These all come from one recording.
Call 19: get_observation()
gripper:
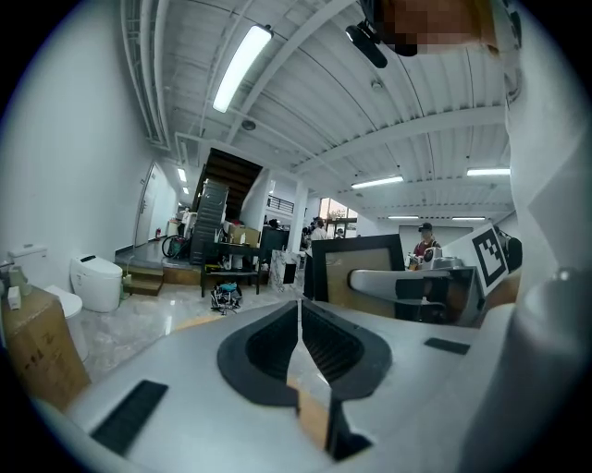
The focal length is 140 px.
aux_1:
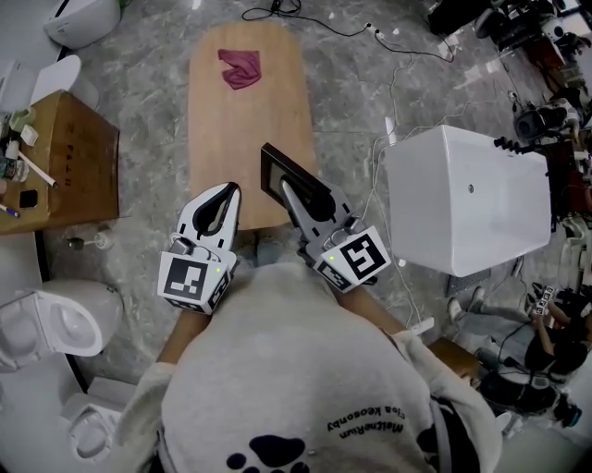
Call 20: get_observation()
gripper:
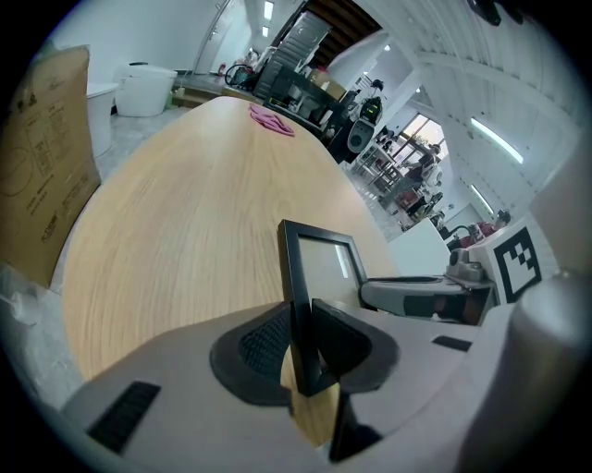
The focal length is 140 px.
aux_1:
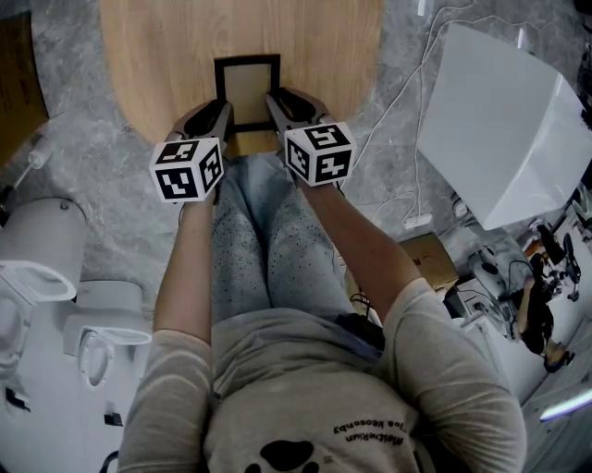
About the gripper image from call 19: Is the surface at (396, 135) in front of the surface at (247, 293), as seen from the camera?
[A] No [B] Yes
B
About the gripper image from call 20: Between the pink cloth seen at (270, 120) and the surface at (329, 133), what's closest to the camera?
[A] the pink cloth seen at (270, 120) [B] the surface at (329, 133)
A
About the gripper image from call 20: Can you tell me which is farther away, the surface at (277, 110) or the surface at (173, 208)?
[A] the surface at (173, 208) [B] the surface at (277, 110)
B
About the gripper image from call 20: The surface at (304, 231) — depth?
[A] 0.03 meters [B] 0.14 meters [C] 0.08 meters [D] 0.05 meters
B
